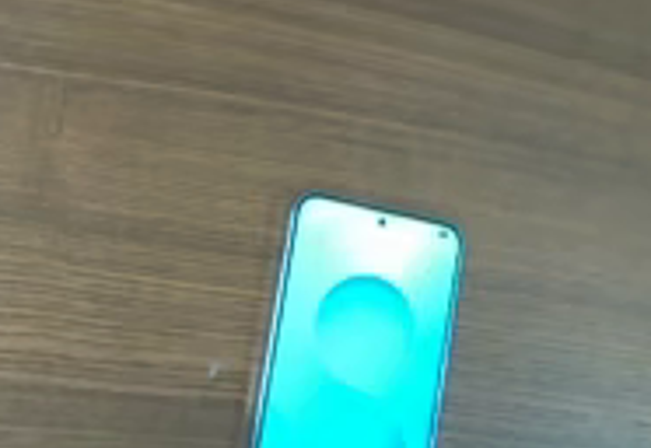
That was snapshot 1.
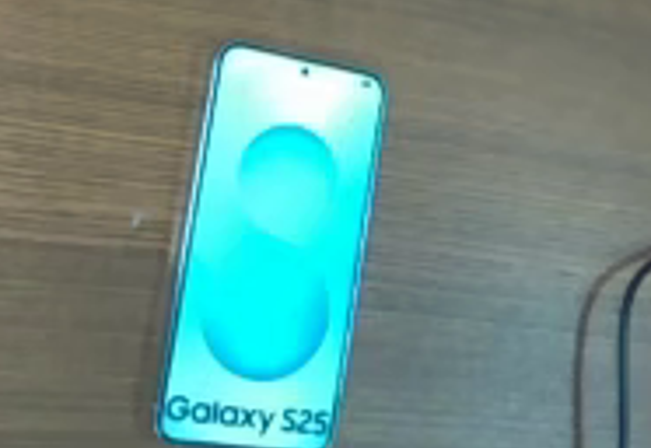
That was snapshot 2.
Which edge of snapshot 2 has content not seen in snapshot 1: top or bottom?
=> bottom
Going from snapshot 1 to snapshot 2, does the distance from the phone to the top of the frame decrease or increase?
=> decrease
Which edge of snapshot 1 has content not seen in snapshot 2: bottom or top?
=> top
